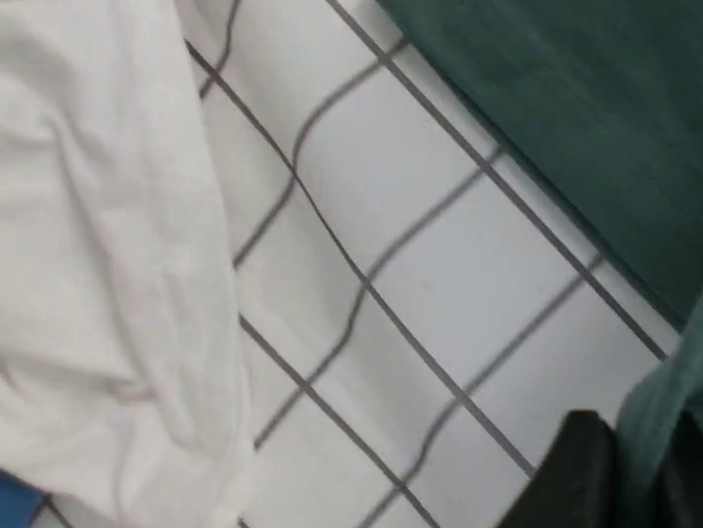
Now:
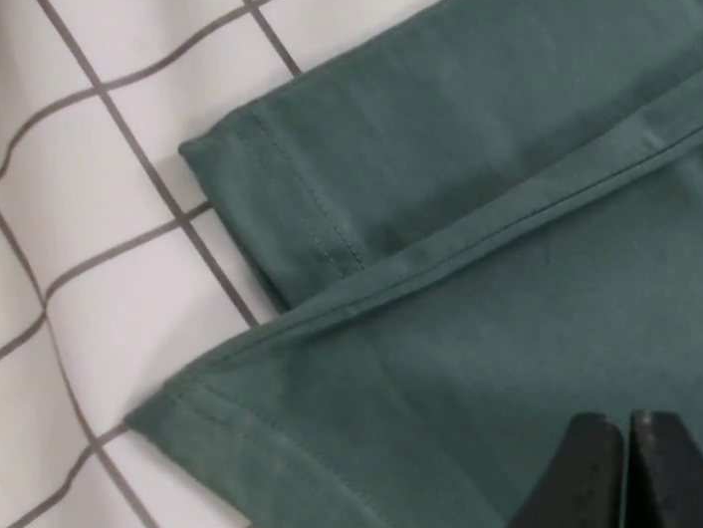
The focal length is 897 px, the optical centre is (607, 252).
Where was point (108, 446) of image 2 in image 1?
[375, 283]
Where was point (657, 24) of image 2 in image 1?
out of view
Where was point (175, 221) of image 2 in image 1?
[379, 61]
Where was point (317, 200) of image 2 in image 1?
[501, 9]
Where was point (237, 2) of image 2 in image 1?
out of view
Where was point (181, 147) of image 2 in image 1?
out of view
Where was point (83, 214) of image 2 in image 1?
[301, 75]
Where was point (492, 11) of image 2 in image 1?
out of view
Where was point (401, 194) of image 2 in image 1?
out of view
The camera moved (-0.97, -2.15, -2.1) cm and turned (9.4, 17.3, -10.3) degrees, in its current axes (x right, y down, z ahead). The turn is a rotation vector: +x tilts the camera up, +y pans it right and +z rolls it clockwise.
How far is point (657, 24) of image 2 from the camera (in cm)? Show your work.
Match in image 1: out of view, so can't triangulate
Depth by eye ≈ 25.2 cm
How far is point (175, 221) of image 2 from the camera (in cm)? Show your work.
Match in image 1: (379, 61)
Lens distortion: small
Corrected for the turn = (379, 61) rotated by (-9.4, -17.3, 10.3) degrees = (99, 130)
Disparity in y = 130 - 221 = -91 px
Pixels from centre = 130 - 252 = -122 px
Depth = (focal length · move down - pixels from centre · move ahead) / disparity = (897 · (-2.15) - (-122) · (-2.1)) / (-91) = (-1928.55 - 256.2) / (-91) = -2184.75 / (-91) = 24.0 cm
